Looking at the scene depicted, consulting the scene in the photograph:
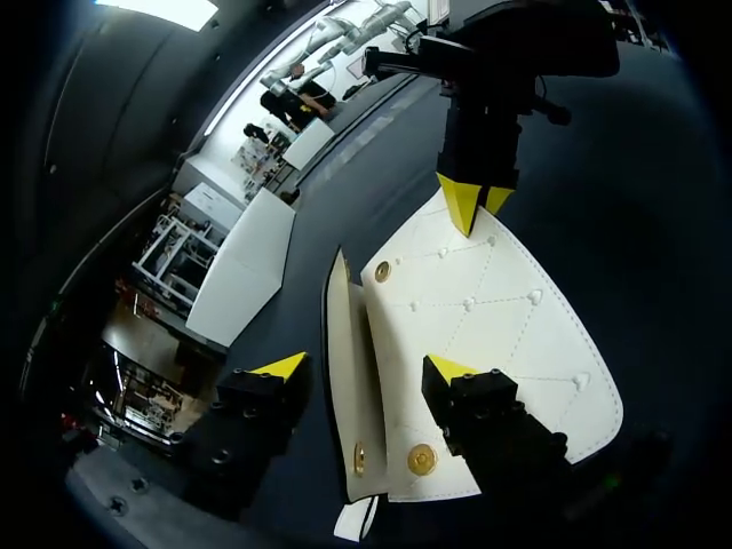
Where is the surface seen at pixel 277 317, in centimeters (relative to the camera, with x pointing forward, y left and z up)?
(44.1, 17.0, -8.7)

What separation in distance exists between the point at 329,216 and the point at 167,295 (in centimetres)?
291.8

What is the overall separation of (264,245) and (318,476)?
1.619 feet

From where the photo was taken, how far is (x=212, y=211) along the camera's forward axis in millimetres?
3837

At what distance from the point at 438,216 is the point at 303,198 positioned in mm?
740

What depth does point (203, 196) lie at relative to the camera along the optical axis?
382.8cm

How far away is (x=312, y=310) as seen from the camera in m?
0.359

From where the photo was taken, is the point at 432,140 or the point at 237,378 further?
the point at 432,140

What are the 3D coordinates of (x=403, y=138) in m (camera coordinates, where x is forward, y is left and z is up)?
(0.479, -0.084, 0.298)

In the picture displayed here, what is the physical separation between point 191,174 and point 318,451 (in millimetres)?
5711

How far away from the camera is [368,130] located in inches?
29.43

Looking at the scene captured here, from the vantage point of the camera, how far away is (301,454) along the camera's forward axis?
8.40 inches

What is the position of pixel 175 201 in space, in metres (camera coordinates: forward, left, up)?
(3.565, 3.777, 1.402)

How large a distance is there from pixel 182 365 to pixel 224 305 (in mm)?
4306

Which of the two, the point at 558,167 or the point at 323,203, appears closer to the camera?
the point at 558,167

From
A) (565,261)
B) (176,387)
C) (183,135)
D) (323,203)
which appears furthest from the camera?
(183,135)

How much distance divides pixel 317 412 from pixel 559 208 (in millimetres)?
318

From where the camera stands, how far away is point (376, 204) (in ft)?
1.281

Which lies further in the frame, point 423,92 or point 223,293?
point 423,92

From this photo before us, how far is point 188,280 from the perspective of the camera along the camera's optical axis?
2.871 m

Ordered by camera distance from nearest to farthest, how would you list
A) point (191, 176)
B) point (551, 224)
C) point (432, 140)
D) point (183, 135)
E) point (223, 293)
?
point (551, 224) → point (432, 140) → point (223, 293) → point (183, 135) → point (191, 176)

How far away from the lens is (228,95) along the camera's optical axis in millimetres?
3339

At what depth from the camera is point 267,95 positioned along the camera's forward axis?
294.7cm
